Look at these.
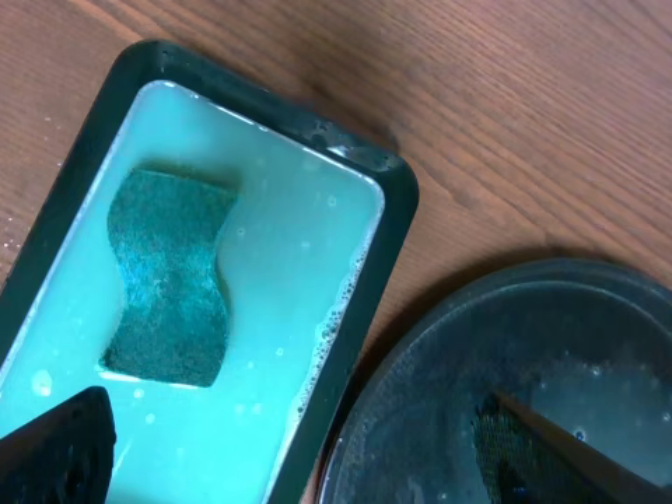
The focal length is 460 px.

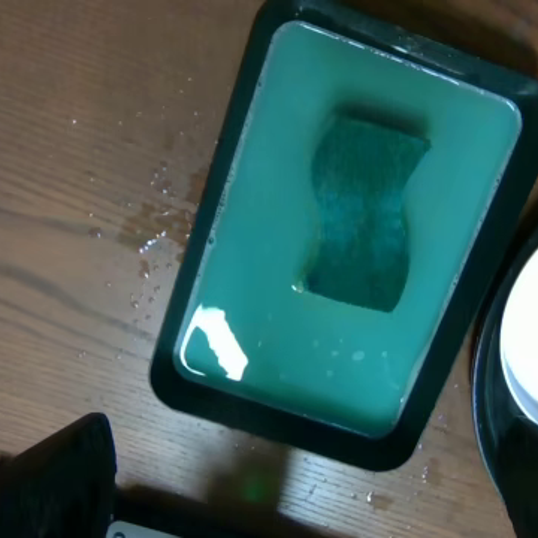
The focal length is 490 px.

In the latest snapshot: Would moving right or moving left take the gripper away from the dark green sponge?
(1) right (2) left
(2)

